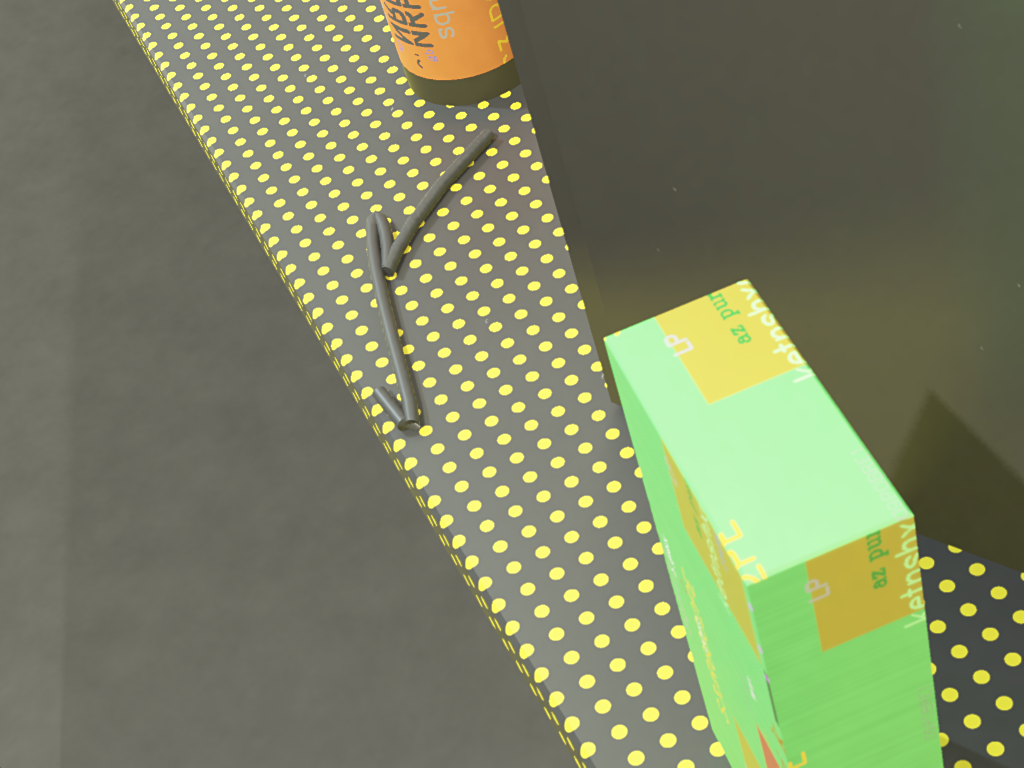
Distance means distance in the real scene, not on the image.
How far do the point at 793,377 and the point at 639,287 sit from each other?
0.599 feet

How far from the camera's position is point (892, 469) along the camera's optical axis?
1.893 ft

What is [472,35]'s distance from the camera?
2.614 ft

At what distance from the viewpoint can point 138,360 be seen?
2.059 metres

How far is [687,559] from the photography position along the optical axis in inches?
17.80

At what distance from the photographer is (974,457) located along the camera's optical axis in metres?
0.546

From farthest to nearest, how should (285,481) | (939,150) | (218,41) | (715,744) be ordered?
(285,481) → (218,41) → (715,744) → (939,150)

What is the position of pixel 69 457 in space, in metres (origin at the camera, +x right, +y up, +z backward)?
(-0.490, -0.081, -1.971)

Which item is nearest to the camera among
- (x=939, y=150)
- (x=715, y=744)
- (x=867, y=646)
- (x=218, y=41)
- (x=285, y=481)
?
(x=867, y=646)

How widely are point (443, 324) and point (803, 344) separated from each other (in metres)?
0.202

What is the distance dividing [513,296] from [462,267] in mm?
32

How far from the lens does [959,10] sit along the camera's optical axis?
0.428 m

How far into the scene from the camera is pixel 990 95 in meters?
0.441

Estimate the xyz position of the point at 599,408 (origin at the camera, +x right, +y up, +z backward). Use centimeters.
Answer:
(3.3, -0.9, -66.8)

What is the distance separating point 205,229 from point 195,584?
57.1 centimetres

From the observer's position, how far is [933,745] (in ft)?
1.442

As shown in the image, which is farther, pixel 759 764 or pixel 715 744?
pixel 715 744

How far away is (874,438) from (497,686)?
1.088m

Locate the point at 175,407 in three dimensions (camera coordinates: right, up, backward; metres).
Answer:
(-0.375, -0.026, -1.987)

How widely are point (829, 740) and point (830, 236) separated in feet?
0.518

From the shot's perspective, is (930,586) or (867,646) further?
(930,586)

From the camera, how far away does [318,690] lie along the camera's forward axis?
1.665m
